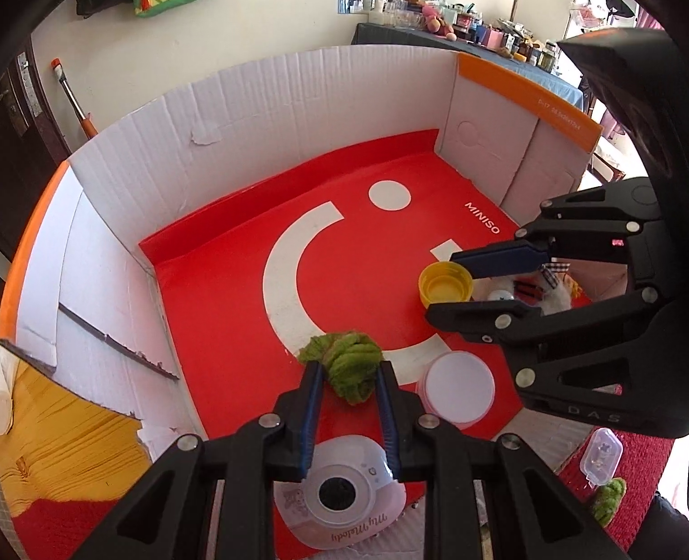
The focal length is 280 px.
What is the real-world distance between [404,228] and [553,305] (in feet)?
0.361

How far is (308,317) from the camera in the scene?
149mm

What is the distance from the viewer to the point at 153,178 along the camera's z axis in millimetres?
123

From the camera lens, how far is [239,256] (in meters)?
0.169

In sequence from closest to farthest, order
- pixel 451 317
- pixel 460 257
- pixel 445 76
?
1. pixel 451 317
2. pixel 460 257
3. pixel 445 76

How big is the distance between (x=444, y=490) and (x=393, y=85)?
22.2 centimetres

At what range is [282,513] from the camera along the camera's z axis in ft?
0.246

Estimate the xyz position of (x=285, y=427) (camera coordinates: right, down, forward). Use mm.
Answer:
(-18, 44, 73)

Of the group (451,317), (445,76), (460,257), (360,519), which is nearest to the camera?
(360,519)

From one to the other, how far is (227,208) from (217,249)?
0.094 ft

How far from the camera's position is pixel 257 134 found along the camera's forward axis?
0.146 metres

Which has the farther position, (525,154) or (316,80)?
(525,154)

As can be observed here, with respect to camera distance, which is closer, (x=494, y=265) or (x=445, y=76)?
(x=494, y=265)

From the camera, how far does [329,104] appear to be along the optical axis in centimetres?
15.5

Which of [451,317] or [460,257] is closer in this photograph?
[451,317]

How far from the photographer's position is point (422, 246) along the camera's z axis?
17.6 centimetres

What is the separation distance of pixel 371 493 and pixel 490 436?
0.240 feet

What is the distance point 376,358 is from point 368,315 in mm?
37

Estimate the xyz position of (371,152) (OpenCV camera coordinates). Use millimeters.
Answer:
(21, -101, 201)

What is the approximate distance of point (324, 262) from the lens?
0.552 feet

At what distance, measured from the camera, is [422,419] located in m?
0.073

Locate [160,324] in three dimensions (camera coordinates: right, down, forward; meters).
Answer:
(-0.112, 0.025, 0.139)

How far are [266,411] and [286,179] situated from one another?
14.6cm
